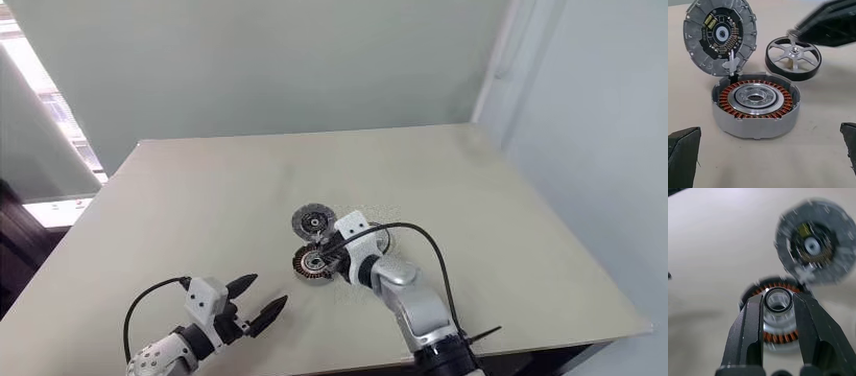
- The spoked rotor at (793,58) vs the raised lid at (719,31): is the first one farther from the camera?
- Yep.
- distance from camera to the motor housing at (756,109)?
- It's 17.6 centimeters away.
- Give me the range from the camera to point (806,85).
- It's about 26.0 centimeters away.
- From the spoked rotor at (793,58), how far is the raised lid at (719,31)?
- It comes to 10.7 centimeters.
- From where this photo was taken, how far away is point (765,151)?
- Approximately 17.3 centimeters.
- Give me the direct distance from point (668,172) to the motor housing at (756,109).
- That's roughly 11.6 centimeters.
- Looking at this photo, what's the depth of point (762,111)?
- 17.5 centimeters, roughly.
